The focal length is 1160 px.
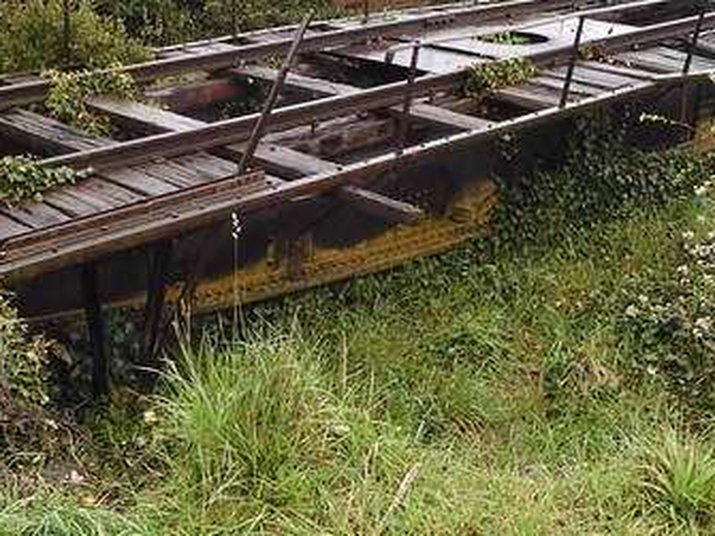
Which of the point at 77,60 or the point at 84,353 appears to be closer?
the point at 84,353

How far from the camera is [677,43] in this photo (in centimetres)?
1071

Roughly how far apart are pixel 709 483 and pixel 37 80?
4.90m

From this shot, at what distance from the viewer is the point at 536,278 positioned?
309 inches

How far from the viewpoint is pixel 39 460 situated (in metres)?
4.04

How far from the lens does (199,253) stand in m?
6.01

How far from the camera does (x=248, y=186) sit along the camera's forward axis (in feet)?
18.9

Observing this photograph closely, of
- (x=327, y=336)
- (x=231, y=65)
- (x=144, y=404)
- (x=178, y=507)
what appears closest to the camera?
(x=178, y=507)

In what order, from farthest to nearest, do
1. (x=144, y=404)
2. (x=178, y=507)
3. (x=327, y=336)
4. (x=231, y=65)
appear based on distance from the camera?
(x=231, y=65) → (x=327, y=336) → (x=144, y=404) → (x=178, y=507)

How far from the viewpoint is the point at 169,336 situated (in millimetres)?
5987

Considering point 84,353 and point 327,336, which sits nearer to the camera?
point 84,353

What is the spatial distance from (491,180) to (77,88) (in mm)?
2859

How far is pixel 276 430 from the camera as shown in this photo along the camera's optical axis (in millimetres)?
3891

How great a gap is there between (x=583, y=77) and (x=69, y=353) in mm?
4899

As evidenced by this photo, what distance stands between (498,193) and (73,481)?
4774 mm

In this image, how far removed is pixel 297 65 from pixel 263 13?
221 inches

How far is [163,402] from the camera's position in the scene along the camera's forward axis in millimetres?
4205

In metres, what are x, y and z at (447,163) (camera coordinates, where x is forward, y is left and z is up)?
(7.63, -0.58, 0.69)

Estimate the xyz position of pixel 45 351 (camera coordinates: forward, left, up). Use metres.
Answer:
(5.02, 1.35, -0.36)

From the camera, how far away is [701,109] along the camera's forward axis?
390 inches

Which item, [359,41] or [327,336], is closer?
[327,336]

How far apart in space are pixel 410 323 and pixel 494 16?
15.5 ft

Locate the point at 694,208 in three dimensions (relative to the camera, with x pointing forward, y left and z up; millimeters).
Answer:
(8971, -2552, 466)
